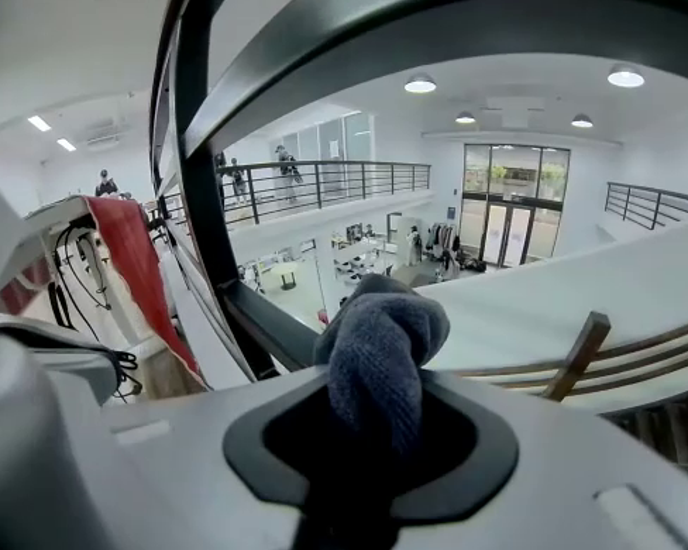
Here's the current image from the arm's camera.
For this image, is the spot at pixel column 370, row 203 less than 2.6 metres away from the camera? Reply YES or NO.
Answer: NO
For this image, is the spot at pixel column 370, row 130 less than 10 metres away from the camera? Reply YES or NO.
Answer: YES
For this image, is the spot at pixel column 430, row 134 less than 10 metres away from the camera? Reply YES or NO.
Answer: YES
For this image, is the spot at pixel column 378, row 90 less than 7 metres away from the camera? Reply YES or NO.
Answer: YES
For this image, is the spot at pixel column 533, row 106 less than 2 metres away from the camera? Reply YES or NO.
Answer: NO
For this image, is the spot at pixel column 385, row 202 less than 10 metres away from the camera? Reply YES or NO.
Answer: YES
